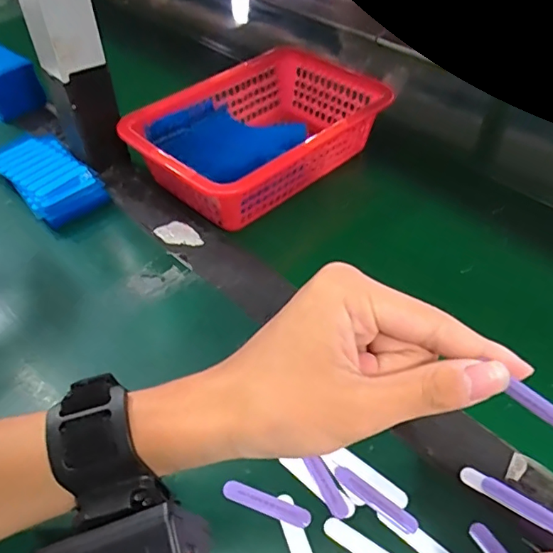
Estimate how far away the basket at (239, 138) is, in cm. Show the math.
Endpoints: (179, 199), (370, 77)
True size ≈ 21.6 cm
Apparent size = √((370 - 179)² + (199 - 77)²) = 227 px
Focal length ≈ 520 px
Distance from the camera = focal length × true size / apparent size = 520 × 21.6 / 227 = 49.5 cm
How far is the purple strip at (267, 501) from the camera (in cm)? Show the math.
Endpoints: (223, 487), (310, 522)
True size ≈ 5.2 cm
Apparent size = √((310 - 223)² + (522 - 487)²) = 94 px
Distance from the camera = focal length × true size / apparent size = 520 × 5.2 / 94 = 28.8 cm
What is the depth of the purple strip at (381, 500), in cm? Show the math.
Endpoints: (335, 469), (417, 529)
True size ≈ 5.7 cm
Apparent size = √((417 - 335)² + (529 - 469)²) = 102 px
Distance from the camera = focal length × true size / apparent size = 520 × 5.7 / 102 = 29.1 cm
